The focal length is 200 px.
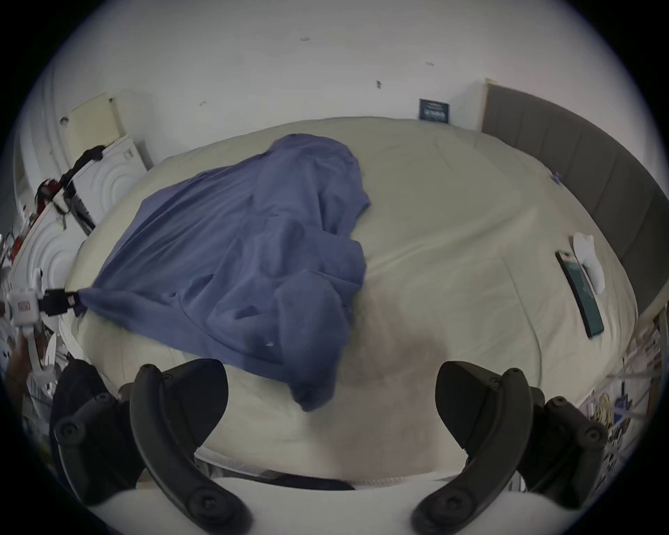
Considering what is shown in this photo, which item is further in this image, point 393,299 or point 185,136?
point 185,136

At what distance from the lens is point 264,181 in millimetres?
312

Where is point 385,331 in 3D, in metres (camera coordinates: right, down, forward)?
(0.045, 0.056, 0.165)

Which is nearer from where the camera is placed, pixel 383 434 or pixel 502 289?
pixel 383 434

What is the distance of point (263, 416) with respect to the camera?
124 millimetres

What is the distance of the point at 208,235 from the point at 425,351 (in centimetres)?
31.9

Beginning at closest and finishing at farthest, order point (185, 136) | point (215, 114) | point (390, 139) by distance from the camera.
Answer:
point (390, 139) → point (215, 114) → point (185, 136)

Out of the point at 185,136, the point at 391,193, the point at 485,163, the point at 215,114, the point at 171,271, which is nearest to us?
the point at 171,271

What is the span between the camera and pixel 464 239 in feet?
0.740

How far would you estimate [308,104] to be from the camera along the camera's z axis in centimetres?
78.8

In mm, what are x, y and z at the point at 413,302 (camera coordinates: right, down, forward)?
(76, 33, 180)

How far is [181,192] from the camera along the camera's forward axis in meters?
0.370

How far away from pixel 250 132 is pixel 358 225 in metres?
1.082

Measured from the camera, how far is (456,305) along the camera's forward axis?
174 millimetres

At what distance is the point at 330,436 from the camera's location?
0.376ft

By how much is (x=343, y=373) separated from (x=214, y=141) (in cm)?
136.0

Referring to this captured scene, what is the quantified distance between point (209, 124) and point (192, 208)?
3.240 ft

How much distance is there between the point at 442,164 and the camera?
0.362 meters

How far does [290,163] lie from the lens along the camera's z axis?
0.332 metres

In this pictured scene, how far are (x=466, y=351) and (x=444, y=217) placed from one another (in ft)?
0.618

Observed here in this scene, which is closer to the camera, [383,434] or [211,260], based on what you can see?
[383,434]

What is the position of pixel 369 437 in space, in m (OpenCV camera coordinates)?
(0.026, 0.128, 0.112)

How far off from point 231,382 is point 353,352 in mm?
112
